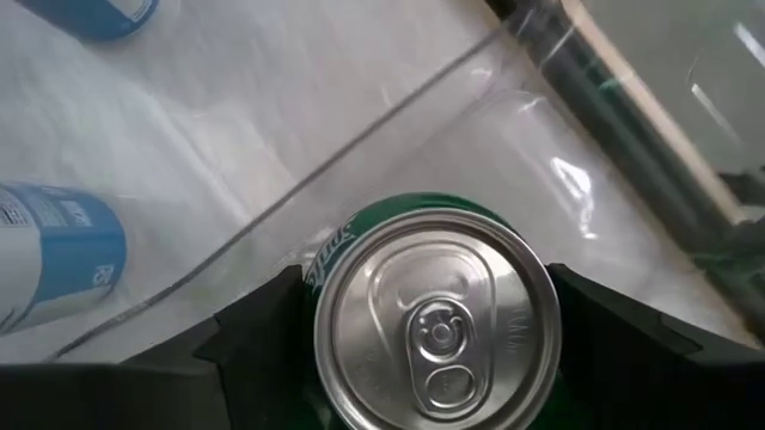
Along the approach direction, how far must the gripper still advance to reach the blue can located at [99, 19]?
About 11.7 cm.

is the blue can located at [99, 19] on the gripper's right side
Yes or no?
No.

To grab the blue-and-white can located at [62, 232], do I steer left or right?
Left.

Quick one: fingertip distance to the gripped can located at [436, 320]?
About 2.8 cm.

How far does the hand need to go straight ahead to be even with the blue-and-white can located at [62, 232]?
About 5.5 cm.

